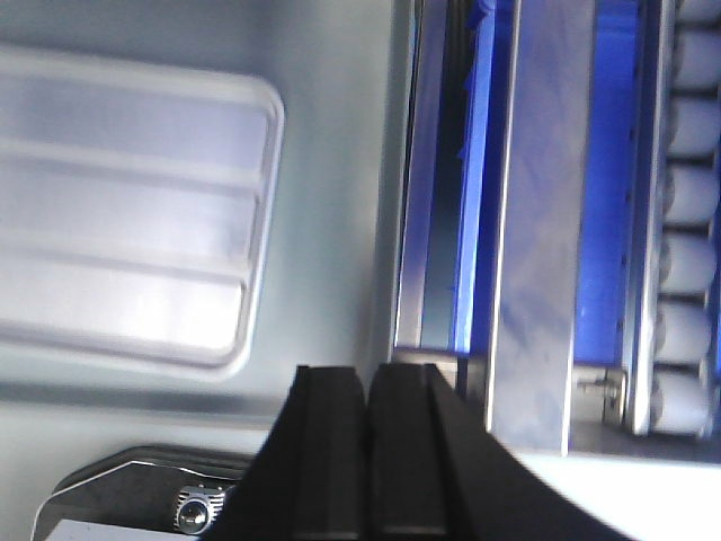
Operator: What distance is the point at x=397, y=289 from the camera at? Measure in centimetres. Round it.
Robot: 26 cm
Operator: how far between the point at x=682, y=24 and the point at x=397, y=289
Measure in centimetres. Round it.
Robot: 20 cm
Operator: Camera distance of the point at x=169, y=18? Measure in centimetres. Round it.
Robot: 26 cm
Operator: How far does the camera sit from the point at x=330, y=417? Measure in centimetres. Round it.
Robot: 9 cm
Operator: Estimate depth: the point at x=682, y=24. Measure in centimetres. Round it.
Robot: 29 cm
